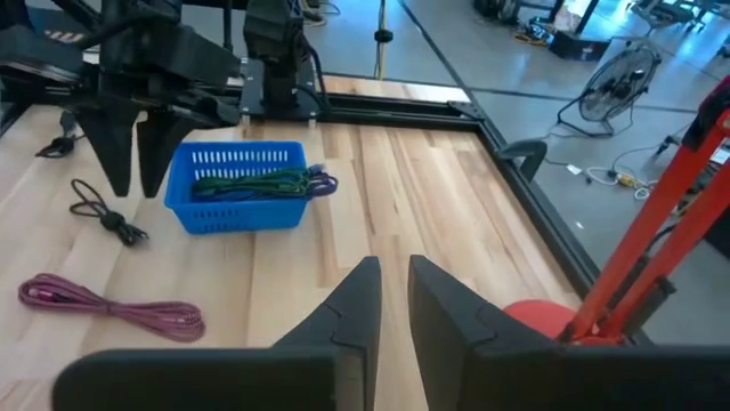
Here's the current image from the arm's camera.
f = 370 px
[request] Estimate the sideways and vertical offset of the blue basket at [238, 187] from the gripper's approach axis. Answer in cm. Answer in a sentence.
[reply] It's 15 cm to the left and 7 cm down in the gripper's frame.
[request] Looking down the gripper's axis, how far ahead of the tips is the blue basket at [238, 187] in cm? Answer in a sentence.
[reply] The axial distance from the jaws to the blue basket at [238, 187] is 30 cm.
